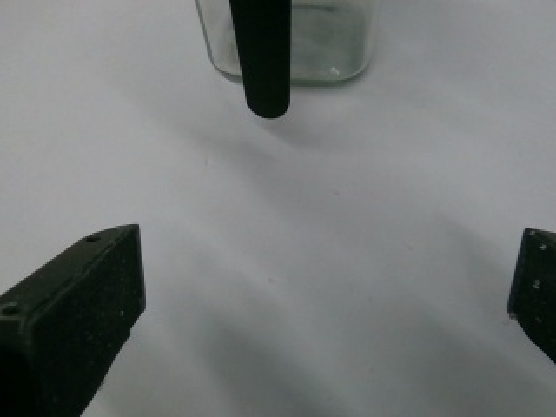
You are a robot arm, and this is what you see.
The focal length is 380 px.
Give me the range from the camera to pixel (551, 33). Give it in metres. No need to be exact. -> Pixel (551, 33) sits 0.18 metres from the camera.
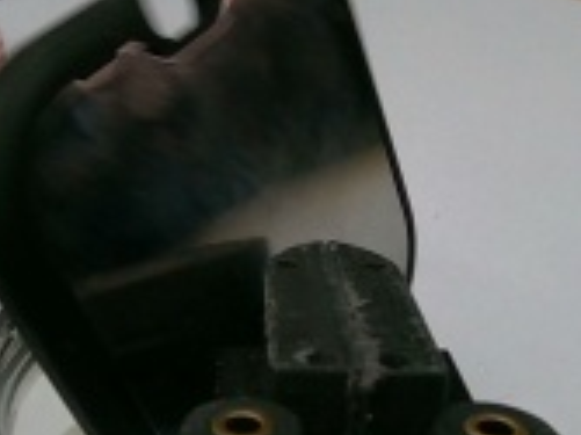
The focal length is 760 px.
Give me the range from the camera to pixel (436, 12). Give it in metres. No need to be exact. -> Pixel (436, 12) sits 0.46 metres from the camera.
